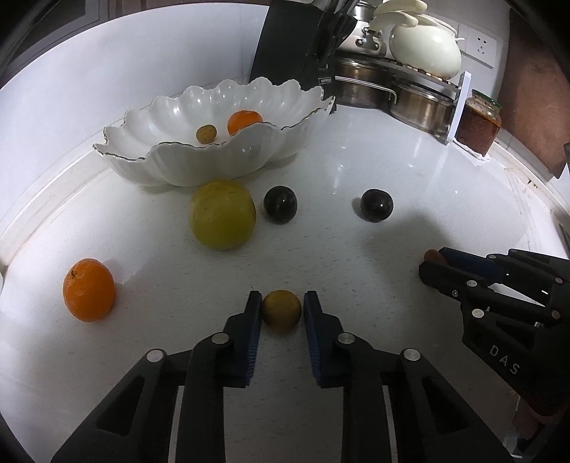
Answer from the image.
Operator: Tell me whether the big yellow-green fruit at x=223, y=214 has to head closer to the camera or farther from the camera to reach the small brown fruit at x=206, y=134.
A. closer
B. farther
Robot: B.
Operator: With the small brown fruit at x=206, y=134 as the reference, is the small yellow-brown fruit at x=281, y=312 down or up on screen?
A. up
B. down
Robot: B.
Operator: Is the big yellow-green fruit at x=223, y=214 too wide to grasp if the fingers open to 70 millimeters?
A. No
B. Yes
Robot: A.
